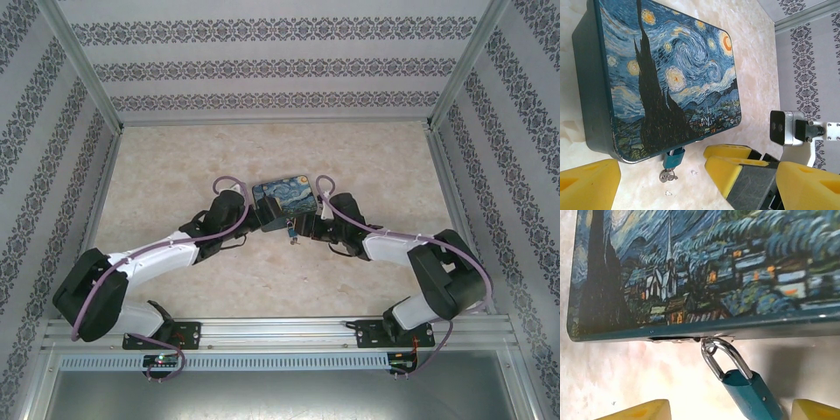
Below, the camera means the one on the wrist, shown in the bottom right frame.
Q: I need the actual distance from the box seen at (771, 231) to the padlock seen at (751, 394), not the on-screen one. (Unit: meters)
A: roughly 0.078 m
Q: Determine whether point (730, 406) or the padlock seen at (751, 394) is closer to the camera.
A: the padlock seen at (751, 394)
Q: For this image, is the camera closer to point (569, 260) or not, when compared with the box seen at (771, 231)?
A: no
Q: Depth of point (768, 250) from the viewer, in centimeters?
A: roughly 6.2 cm
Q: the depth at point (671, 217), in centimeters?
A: roughly 9.4 cm
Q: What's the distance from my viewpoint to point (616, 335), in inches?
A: roughly 4.5 in
